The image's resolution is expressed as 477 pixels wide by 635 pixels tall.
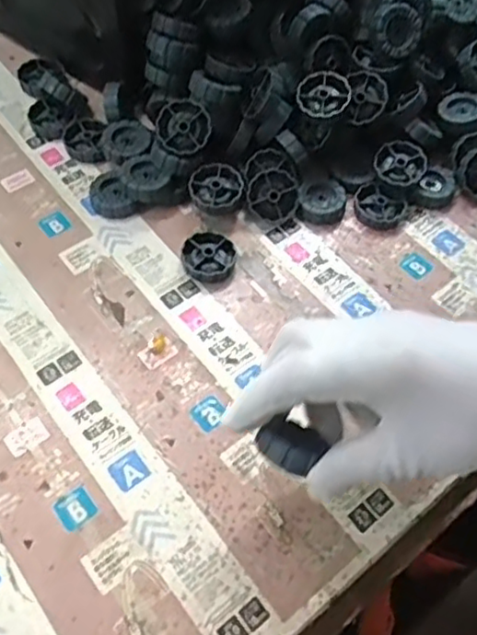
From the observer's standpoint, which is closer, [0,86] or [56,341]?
[56,341]

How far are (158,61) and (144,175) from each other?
8.9cm

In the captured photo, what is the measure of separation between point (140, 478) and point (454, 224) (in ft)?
0.97

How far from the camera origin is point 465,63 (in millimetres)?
492

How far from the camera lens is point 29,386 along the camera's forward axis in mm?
417

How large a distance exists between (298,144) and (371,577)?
0.30 meters

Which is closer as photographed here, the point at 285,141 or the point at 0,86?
the point at 285,141

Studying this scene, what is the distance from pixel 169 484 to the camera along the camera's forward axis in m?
0.39

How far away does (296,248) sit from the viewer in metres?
0.48

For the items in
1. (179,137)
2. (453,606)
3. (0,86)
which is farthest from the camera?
(0,86)

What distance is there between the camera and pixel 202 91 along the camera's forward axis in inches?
18.84

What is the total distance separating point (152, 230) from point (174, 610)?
0.26m

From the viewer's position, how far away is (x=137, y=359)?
1.408ft

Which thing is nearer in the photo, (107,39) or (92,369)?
(92,369)

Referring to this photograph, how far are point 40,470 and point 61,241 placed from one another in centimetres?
17.1

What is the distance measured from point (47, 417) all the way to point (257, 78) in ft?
0.94

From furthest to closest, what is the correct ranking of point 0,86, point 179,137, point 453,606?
point 0,86, point 179,137, point 453,606

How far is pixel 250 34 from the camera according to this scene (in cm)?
50.3

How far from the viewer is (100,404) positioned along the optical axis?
0.41 m

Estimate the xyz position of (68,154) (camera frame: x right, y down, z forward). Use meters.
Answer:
(-0.135, -0.130, 0.514)

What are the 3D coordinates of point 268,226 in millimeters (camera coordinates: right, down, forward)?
(23, -68, 487)

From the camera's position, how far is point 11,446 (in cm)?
39.5

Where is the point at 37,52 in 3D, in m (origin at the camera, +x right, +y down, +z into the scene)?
(-0.180, -0.237, 0.576)
